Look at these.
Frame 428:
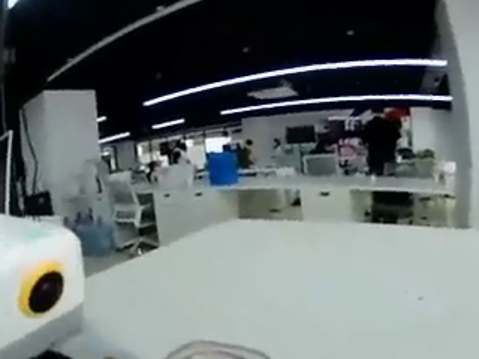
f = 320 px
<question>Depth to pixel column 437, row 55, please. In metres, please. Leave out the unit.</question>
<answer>3.36</answer>
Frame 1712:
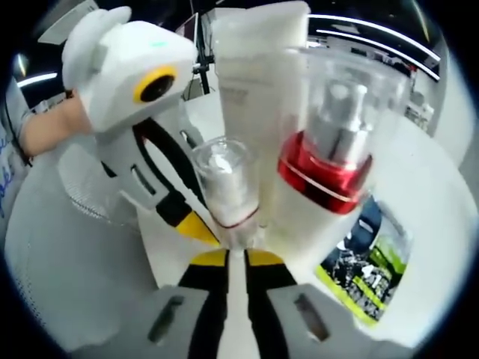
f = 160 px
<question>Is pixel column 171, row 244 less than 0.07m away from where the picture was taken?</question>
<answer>No</answer>
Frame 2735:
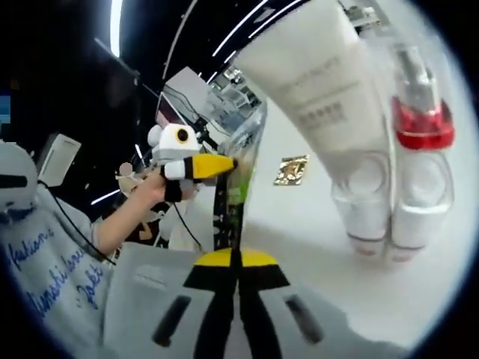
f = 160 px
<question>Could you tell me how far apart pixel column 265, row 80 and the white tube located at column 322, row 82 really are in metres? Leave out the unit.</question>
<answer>0.03</answer>
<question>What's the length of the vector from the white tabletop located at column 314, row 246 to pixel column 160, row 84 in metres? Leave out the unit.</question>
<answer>5.15</answer>
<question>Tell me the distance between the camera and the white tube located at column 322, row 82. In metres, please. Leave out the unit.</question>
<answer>0.05</answer>
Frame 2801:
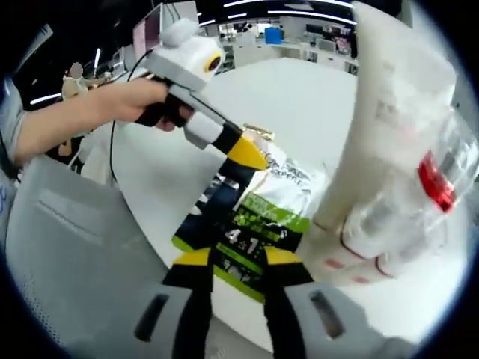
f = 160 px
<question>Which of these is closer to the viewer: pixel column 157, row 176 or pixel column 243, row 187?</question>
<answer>pixel column 243, row 187</answer>
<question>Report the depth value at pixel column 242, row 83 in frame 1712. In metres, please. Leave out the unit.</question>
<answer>0.06</answer>
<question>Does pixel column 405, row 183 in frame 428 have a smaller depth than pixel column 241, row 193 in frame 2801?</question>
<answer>No</answer>
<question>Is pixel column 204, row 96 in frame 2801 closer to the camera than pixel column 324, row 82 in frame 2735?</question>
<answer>No</answer>
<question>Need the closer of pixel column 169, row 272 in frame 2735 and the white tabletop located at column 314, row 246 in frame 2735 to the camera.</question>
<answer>white tabletop located at column 314, row 246 in frame 2735</answer>
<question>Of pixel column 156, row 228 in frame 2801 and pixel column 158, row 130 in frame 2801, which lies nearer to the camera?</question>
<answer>pixel column 156, row 228 in frame 2801</answer>
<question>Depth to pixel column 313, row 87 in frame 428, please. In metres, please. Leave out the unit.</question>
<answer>5.48</answer>
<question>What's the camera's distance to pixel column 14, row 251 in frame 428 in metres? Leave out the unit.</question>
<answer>0.10</answer>
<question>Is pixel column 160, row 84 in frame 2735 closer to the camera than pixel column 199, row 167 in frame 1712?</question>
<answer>No</answer>
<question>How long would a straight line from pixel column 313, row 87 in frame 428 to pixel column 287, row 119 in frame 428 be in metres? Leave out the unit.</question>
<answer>0.79</answer>
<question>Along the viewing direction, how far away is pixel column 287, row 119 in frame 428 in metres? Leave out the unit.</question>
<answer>5.48</answer>
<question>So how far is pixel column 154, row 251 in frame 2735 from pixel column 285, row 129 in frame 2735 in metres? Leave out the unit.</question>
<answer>0.42</answer>
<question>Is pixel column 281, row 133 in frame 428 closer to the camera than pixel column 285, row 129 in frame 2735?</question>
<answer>No</answer>
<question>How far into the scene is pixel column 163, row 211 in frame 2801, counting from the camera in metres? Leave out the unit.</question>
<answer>0.19</answer>
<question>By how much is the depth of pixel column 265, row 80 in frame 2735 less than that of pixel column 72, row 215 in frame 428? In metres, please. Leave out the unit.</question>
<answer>3.90</answer>
